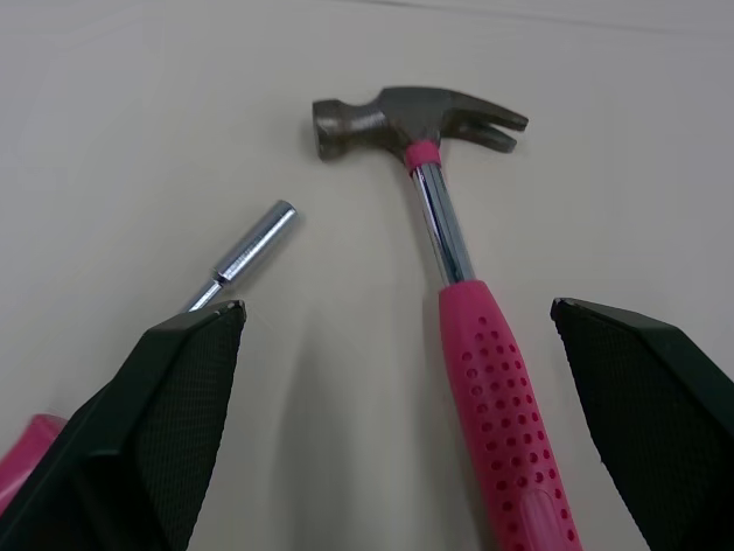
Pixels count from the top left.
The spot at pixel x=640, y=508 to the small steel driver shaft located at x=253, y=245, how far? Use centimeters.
11.9cm.
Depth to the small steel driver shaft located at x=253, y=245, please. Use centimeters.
14.7cm.
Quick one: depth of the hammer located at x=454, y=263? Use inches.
5.7in.
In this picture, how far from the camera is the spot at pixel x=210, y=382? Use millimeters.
80mm.
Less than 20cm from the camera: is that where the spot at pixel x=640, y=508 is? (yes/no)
Yes.
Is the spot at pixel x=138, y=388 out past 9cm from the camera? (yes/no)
No.
